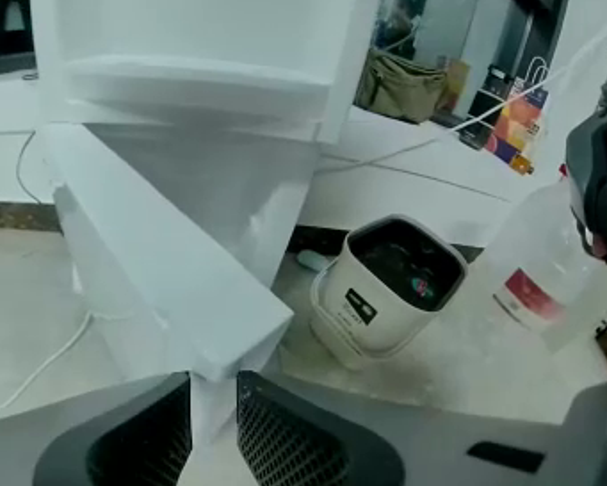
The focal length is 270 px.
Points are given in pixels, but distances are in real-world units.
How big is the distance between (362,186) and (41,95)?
65.2 centimetres

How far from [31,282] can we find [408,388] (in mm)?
854

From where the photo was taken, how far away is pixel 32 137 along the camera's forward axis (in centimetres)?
35.4

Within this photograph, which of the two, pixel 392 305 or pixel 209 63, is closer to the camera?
pixel 209 63

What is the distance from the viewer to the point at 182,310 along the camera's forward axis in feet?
0.321

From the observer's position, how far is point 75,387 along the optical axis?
304 mm

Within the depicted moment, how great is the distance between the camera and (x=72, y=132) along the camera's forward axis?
16.8 centimetres

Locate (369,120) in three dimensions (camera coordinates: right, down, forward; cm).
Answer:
(15.6, -26.9, 59.1)

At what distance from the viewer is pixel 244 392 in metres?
0.096

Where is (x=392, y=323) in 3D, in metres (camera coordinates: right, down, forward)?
(0.142, 0.123, 0.428)

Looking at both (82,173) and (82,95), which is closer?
(82,173)

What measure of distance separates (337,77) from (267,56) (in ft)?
0.220

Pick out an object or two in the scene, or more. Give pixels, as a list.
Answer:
- thin cable (47,362)
- red label (534,280)

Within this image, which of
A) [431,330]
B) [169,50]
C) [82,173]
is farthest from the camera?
[431,330]

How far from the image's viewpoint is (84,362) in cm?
34.0

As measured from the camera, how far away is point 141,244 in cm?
10.7

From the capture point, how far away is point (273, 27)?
207 mm

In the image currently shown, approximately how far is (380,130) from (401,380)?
53.7 cm
